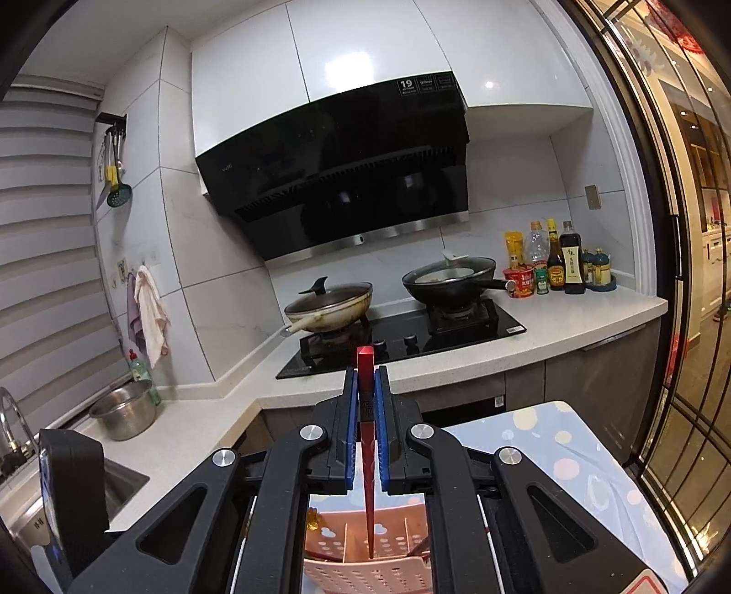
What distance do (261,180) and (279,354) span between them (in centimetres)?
64.9

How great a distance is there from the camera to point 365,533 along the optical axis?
0.776 ft

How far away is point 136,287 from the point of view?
0.664m

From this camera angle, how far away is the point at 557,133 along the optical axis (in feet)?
2.857

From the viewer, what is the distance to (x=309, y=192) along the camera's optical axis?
932 mm

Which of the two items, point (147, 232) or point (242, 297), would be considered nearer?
point (147, 232)

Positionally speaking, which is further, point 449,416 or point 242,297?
point 242,297

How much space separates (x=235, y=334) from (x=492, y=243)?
1.082 meters

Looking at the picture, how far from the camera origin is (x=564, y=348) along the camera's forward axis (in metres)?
0.591

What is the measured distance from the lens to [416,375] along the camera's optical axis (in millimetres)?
658

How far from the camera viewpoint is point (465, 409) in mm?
679

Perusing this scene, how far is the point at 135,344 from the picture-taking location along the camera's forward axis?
0.758 metres

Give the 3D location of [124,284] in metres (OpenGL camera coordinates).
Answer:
(-0.864, 0.079, -0.729)

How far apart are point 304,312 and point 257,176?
1.572ft

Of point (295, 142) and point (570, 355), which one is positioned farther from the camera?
point (295, 142)

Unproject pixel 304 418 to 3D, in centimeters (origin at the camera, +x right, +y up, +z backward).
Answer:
(-17.8, -31.2, -74.0)

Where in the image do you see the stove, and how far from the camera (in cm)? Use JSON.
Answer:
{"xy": [401, 341], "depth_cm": 88.2}

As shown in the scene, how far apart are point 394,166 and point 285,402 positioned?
0.805 metres
